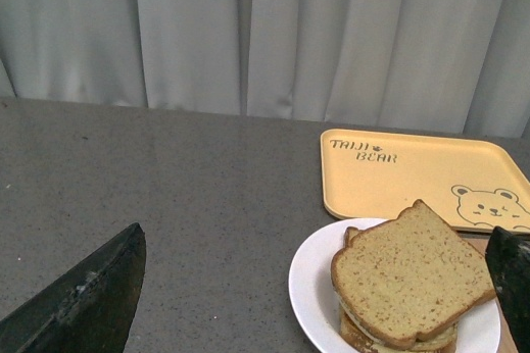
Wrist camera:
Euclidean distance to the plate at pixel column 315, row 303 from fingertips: 12.2 inches.
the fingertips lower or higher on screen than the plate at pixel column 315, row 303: Higher.
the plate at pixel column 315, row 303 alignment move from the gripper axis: 1.1 inches to the right, 9.6 inches down.
